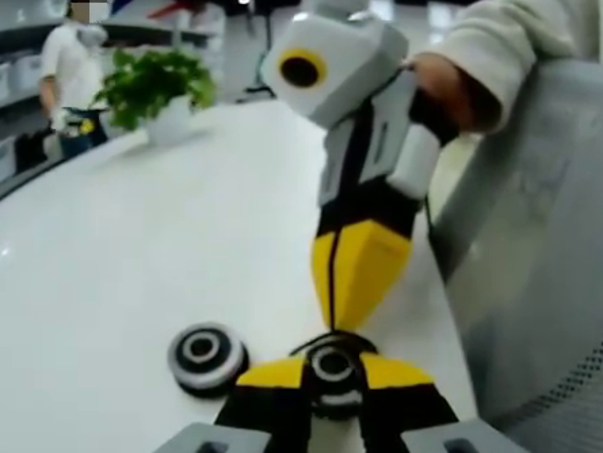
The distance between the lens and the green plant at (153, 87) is 617mm.
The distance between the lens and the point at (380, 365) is 99mm.
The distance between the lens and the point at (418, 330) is 155mm.
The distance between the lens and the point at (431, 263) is 209mm.
